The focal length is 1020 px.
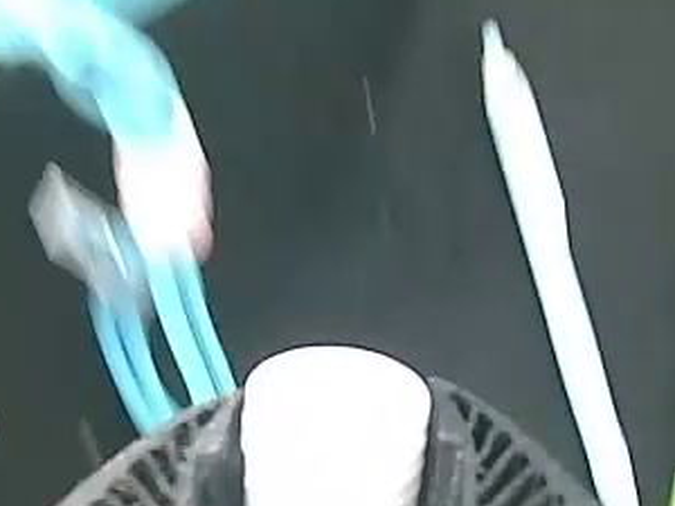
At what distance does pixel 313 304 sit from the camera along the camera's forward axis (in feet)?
0.983

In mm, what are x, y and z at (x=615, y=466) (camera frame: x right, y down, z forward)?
(80, 61, 288)

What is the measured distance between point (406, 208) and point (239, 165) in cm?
5.2

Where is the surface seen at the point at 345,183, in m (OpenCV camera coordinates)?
(0.002, -0.021, 0.311)

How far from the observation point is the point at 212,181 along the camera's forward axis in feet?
1.009

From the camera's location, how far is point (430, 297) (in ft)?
0.994

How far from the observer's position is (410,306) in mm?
302

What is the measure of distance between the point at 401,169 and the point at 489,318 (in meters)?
0.053

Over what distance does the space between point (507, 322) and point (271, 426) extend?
19.0 cm

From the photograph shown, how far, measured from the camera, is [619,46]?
33.2cm

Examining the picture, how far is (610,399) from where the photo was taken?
294 millimetres

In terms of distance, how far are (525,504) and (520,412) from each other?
0.191 metres

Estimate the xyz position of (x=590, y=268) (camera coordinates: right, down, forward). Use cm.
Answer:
(7.8, 0.5, 30.9)

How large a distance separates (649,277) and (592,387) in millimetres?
41

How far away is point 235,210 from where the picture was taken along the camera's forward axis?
1.003 ft

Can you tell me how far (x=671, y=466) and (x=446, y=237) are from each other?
95 mm

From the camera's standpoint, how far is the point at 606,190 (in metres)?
0.317

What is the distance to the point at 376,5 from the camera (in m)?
0.329
